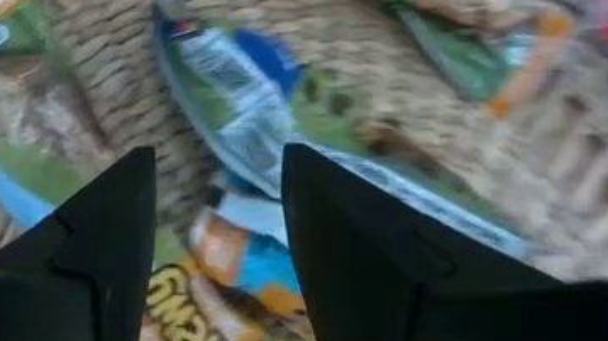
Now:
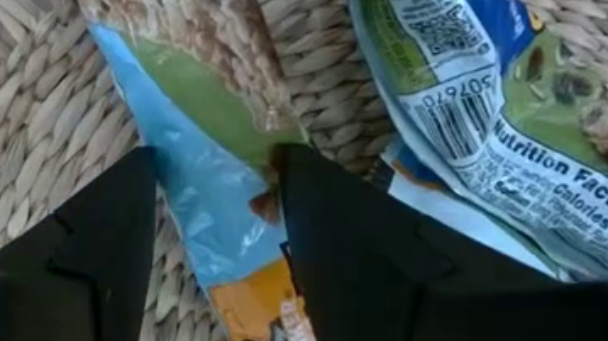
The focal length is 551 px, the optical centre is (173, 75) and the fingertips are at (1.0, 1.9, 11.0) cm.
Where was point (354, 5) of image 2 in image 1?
[167, 69]
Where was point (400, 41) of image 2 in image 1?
[204, 88]
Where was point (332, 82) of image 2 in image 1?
[169, 132]
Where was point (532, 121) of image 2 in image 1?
[317, 132]
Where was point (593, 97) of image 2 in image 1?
[356, 107]
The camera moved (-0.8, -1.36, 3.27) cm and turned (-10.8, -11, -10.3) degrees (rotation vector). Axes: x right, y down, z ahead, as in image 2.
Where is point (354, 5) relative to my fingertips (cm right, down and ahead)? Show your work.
In image 1: (167, 69)
Lens distortion: small
With the camera's turn undone = (167, 69) rotated by (10.8, 11, 10.3) degrees = (285, -28)
Shift in x = 285 − 354 = -69 px
Pixels from centre = 285 − 173 = 112 px
Depth = (focal length × move right − pixels from centre × move ahead) / shift = (551 × (-0.8) − 112 × 3.27) / (-69) = (-440.8 − 366.24) / (-69) = -807.04 / (-69) = 11.7 cm
Right of the camera = (x − centre x) × depth / focal length = (354 − 173) × 11.7 / 551 = 3.8 cm
Down from the camera = (y − centre y) × depth / focal length = (5 − 75) × 11.7 / 551 = -1.5 cm
Offset = (right, down, depth) − fingertips = (3.8, -1.5, 11.7) − (1.0, 1.9, 11.0) = (2.8, -3.4, 0.7) cm
Between the fingers? no
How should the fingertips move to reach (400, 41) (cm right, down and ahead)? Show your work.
In image 1: (204, 88)
Lens distortion: small
With the camera's turn undone = (204, 88) rotated by (10.8, 11, 10.3) degrees = (320, -2)
Shift in x = 320 − 400 = -80 px
Pixels from centre = 320 − 173 = 147 px
Depth = (focal length × move right − pixels from centre × move ahead) / shift = (551 × (-0.8) − 147 × 3.27) / (-80) = (-440.8 − 480.69) / (-80) = -921.49 / (-80) = 11.5 cm
Right of the camera = (x − centre x) × depth / focal length = (400 − 173) × 11.5 / 551 = 4.7 cm
Down from the camera = (y − centre y) × depth / focal length = (41 − 75) × 11.5 / 551 = -0.7 cm
Offset = (right, down, depth) − fingertips = (4.7, -0.7, 11.5) − (1.0, 1.9, 11.0) = (3.7, -2.6, 0.5) cm
Between the fingers? no
